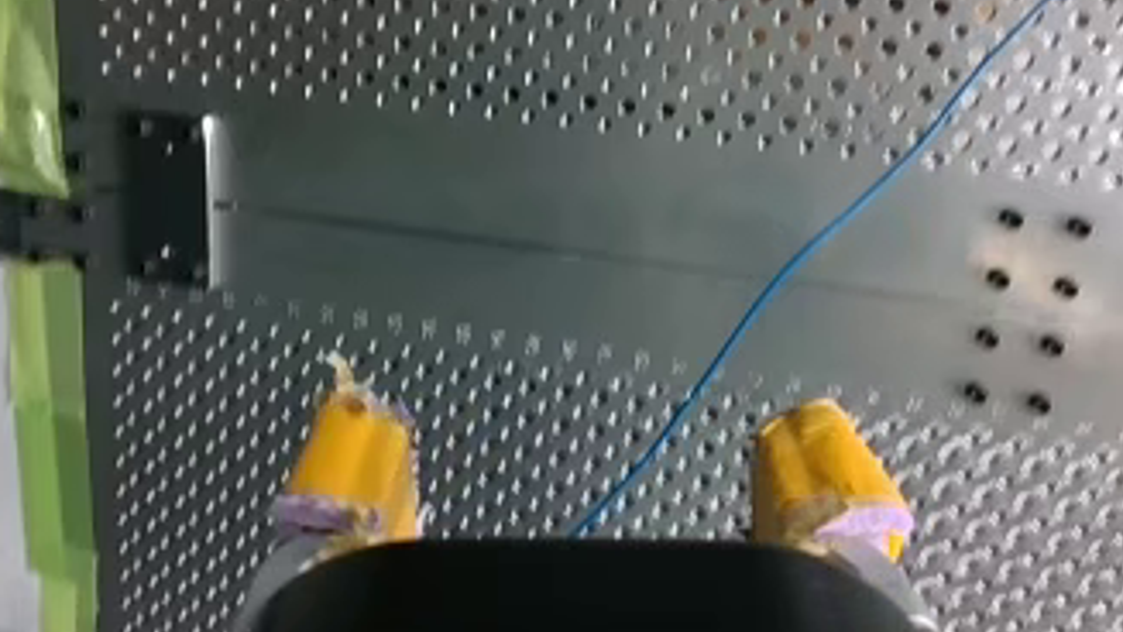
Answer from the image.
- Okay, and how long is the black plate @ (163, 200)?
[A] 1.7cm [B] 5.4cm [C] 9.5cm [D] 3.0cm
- [C]
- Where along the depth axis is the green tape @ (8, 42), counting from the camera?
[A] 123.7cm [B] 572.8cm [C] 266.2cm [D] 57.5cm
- [D]
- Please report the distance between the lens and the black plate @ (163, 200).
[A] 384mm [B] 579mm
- [B]
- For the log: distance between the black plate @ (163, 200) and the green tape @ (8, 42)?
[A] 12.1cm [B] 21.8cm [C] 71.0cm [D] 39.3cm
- [A]
